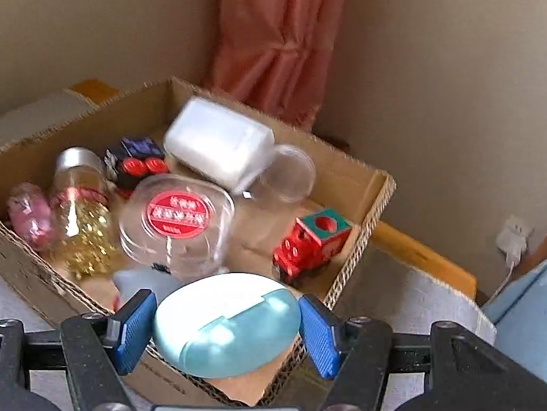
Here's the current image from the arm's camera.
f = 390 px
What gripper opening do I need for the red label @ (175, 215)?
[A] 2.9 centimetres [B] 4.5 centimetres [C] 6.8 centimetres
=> B
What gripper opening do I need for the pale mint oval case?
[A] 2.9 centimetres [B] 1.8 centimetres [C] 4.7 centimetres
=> C
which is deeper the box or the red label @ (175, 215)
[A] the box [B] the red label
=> A
